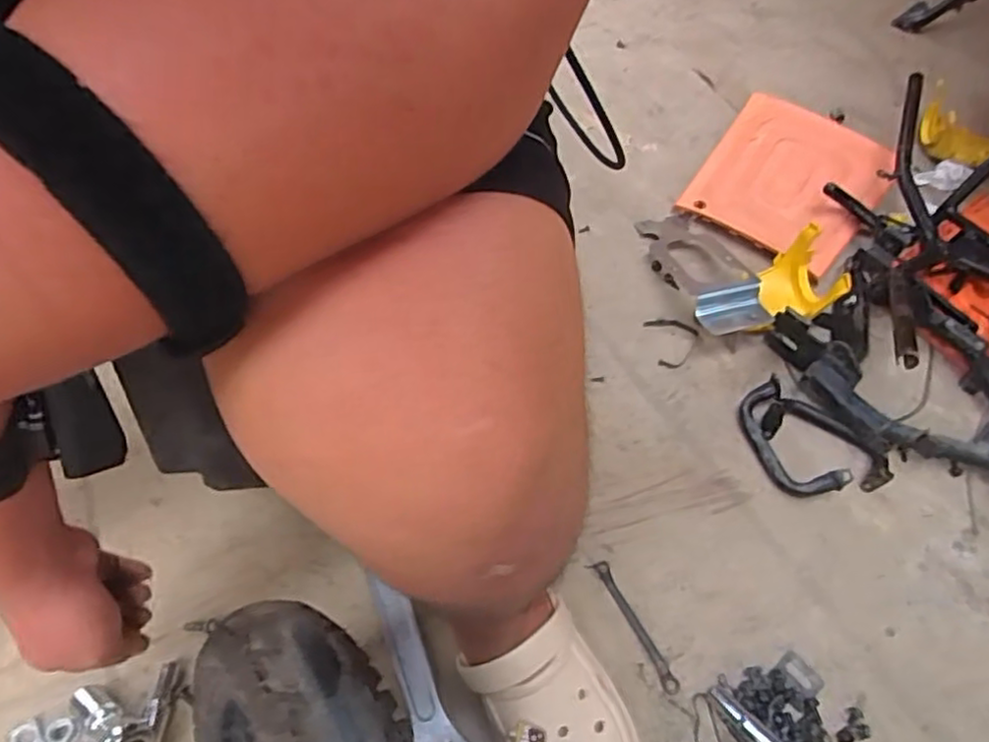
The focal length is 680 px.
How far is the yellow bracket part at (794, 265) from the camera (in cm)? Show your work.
Opposite edges: (816, 223), (771, 318)
Real span across the line of sight ≈ 13.7 cm
Apparent span = √((816 - 771)² + (318 - 223)²) = 105 px
Depth = focal length · real span / apparent span = 680 · 13.7 / 105 = 88.7 cm
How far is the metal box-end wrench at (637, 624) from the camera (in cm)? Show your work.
Opposite edges: (597, 562), (677, 695)
Real span across the line of sight ≈ 15.5 cm
Apparent span = √((677 - 597)² + (695 - 562)²) = 155 px
Depth = focal length · real span / apparent span = 680 · 15.5 / 155 = 68.0 cm
